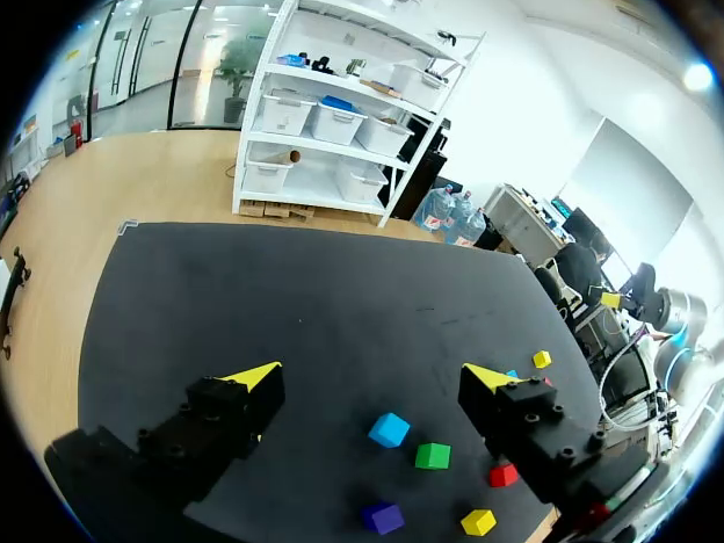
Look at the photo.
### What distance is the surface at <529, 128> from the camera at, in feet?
6.0

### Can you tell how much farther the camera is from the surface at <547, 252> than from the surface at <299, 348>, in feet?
6.8

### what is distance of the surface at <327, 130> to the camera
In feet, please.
4.1

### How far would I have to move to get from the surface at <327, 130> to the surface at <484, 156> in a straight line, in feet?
5.6

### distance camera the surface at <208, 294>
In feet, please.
0.9

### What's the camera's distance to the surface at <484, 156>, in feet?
6.8

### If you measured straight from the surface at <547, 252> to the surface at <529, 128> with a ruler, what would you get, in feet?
4.9

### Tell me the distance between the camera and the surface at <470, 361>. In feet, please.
1.2

